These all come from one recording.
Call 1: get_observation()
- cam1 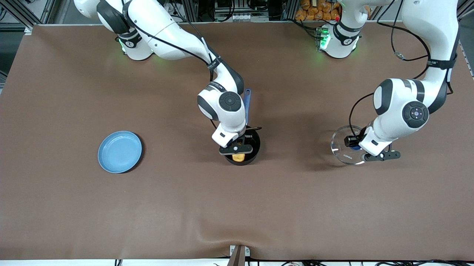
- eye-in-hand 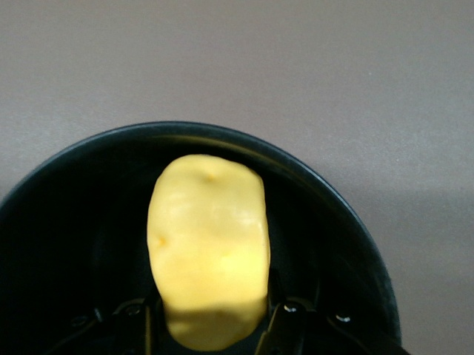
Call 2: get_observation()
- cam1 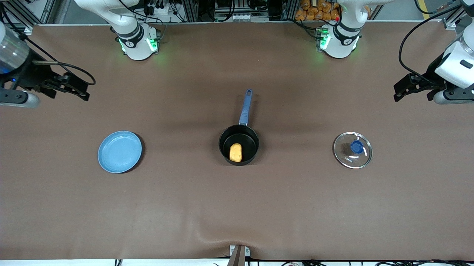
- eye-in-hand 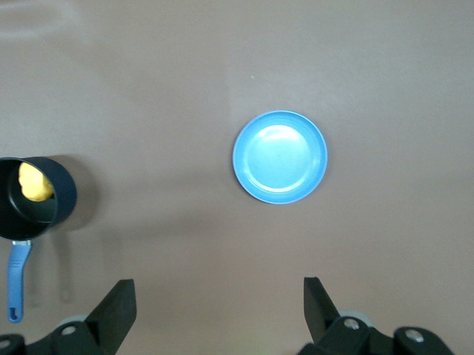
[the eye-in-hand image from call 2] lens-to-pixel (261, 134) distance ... 60.6 centimetres
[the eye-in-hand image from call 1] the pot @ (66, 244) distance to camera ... 15.5 centimetres
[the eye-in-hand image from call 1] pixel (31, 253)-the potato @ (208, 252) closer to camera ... the potato @ (208, 252)
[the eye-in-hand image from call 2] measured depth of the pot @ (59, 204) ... 56.9 centimetres
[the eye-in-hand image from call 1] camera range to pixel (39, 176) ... 11.3 centimetres
